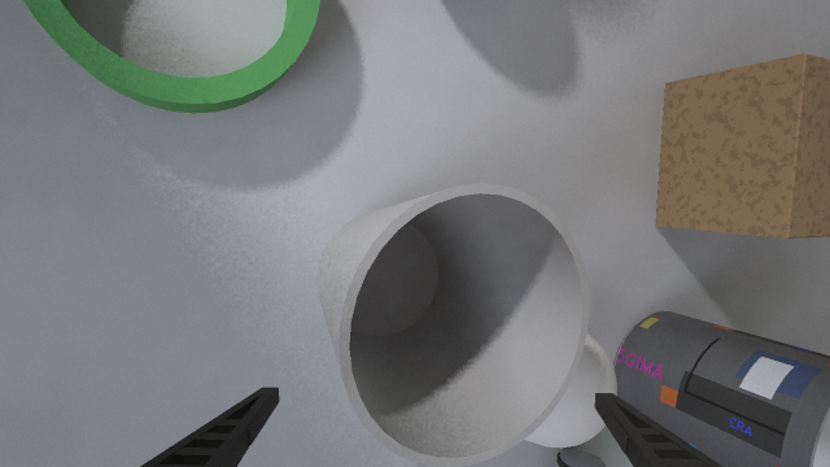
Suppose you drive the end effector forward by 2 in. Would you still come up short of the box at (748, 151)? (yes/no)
yes
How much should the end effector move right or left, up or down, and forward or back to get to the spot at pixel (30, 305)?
left 5.6 in, up 0.7 in, forward 1.1 in
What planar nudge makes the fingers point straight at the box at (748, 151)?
right 6.2 in, up 2.9 in
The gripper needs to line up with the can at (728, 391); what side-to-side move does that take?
right 5.4 in
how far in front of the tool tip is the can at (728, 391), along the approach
3.4 in
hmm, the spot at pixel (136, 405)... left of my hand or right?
left
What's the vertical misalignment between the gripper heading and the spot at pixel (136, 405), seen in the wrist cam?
down 1.0 in
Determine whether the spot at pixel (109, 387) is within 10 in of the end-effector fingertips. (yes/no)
yes
